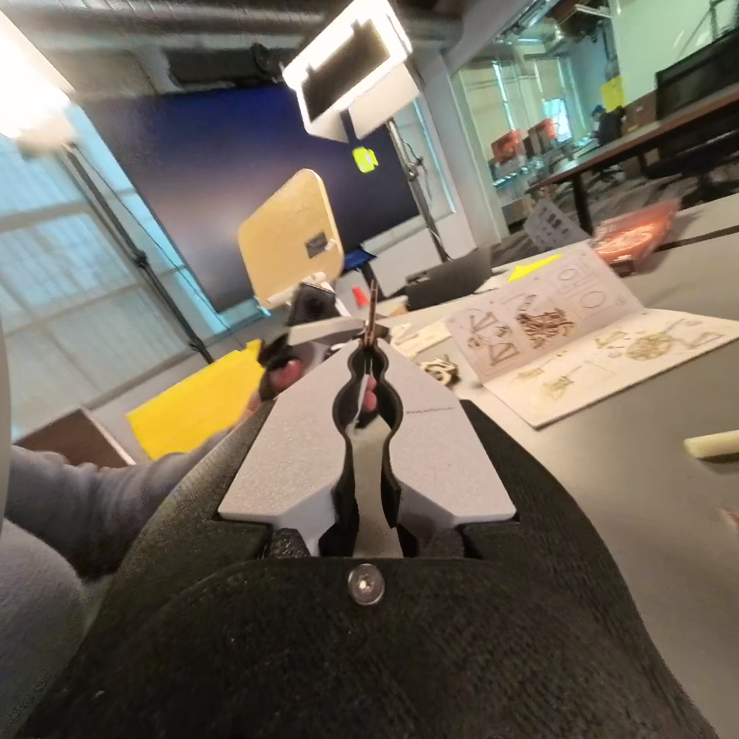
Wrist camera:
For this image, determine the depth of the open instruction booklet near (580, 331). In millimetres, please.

about 297 mm

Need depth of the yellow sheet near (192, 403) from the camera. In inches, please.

about 19.5 in

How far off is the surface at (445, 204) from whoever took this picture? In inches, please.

about 195.3 in

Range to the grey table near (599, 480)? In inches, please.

about 6.7 in

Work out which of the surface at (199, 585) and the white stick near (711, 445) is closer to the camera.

the surface at (199, 585)

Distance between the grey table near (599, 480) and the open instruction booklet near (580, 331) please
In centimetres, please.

about 17.8 cm

